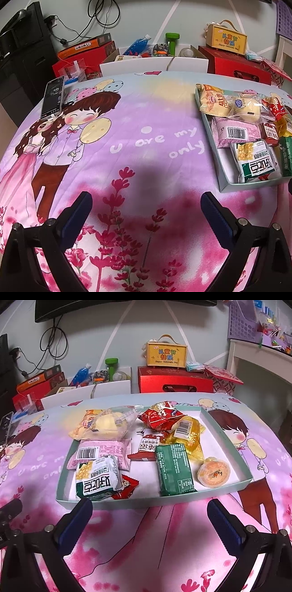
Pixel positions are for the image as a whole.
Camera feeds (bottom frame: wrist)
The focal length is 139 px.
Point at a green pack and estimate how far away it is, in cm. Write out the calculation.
Position in the image: (174, 471)
Edges: (172, 444), (179, 494)
Apparent span = √((179 − 172)² + (494 − 444)²) = 50 px
Physical span ≈ 6.9 cm
Distance = focal length × physical span / apparent span = 139 × 6.9 / 50 = 19.2 cm
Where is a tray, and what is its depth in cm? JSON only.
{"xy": [123, 503], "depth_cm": 16.5}
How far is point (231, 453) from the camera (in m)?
0.226
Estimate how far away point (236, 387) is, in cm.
77.2
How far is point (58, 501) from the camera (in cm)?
15.1
